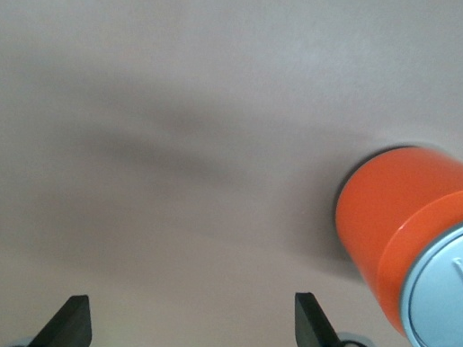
> Which way should I jog the tool to line it up with the orange can, left or right?
Right
> The orange can — how far ahead of the fingertips along the approach axis?
15 centimeters
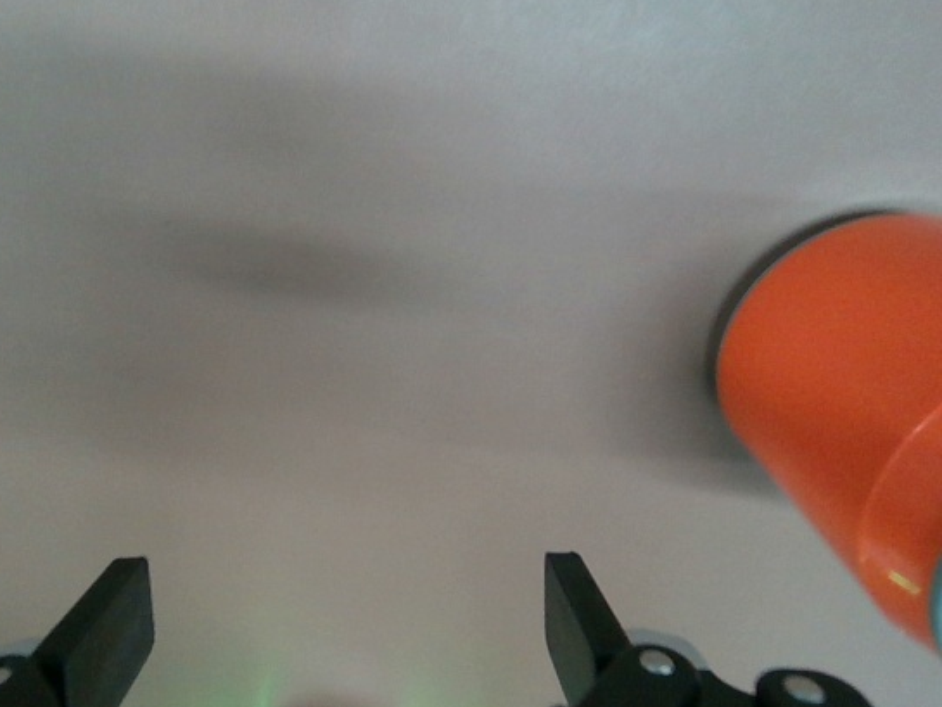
> Which way should I jog the tool to line it up with the orange can, left or right?
Right
> The orange can — how far ahead of the fingertips along the approach axis?
17 centimeters
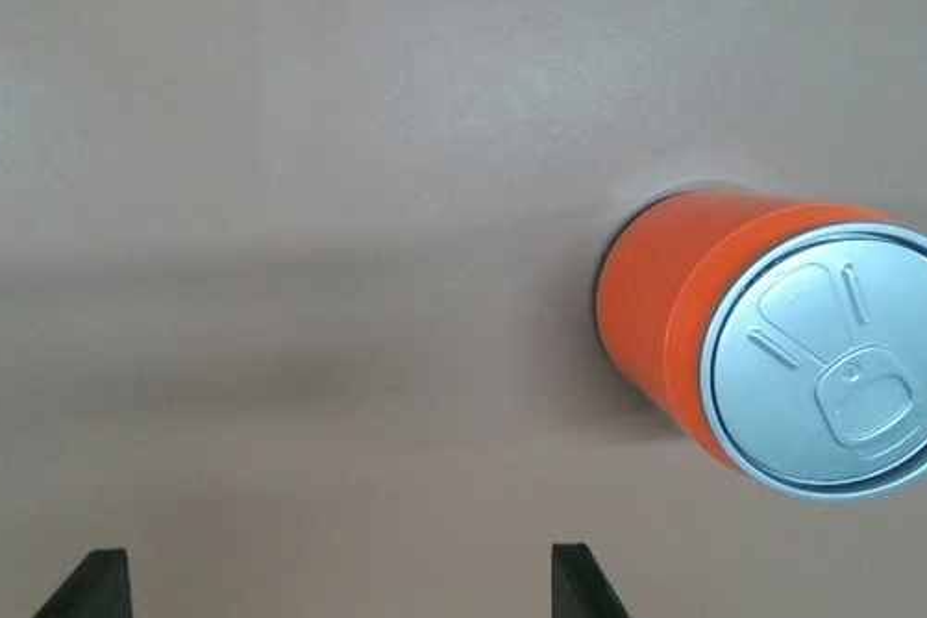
> Which way should I jog the tool to line it up with the orange can, left or right?
Right
> The orange can — how far ahead of the fingertips along the approach axis?
24 centimeters
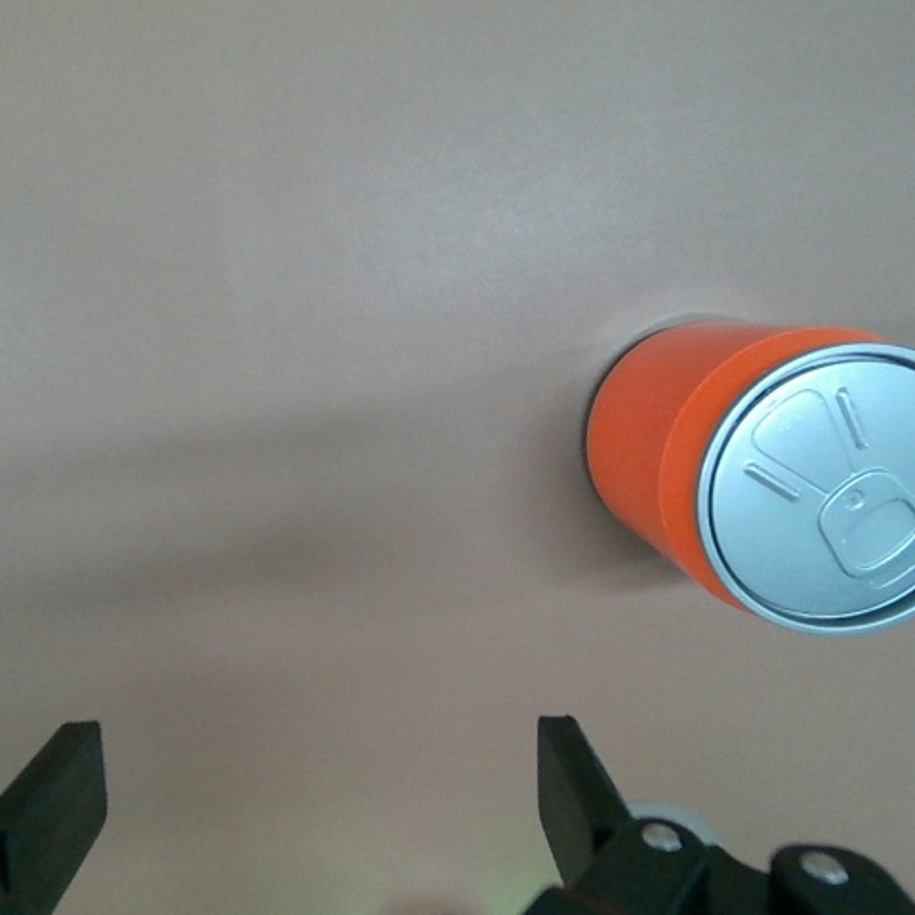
> Which way should I jog the tool to line it up with the orange can, left or right?
Right
> The orange can — how far ahead of the fingertips along the approach axis?
24 centimeters
